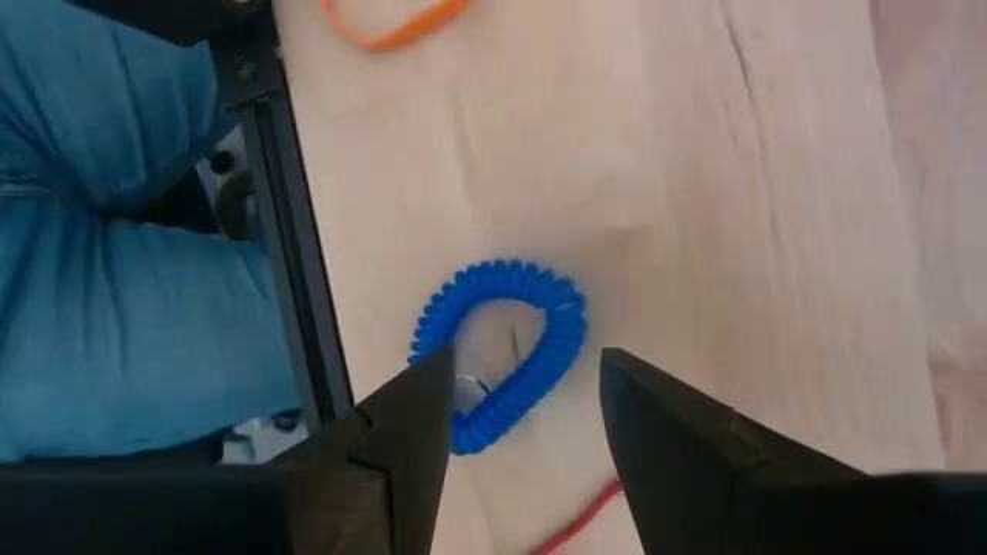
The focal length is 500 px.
Along the direction of approach, how far does the blue coil located at 515,279 lie ahead of the tips? [centimeters] -> around 2.7 centimeters
Shift needed to aim at the blue coil located at 515,279, excluding any forward motion? [centimeters] -> 0.4 centimeters to the left, then 1.0 centimeters up
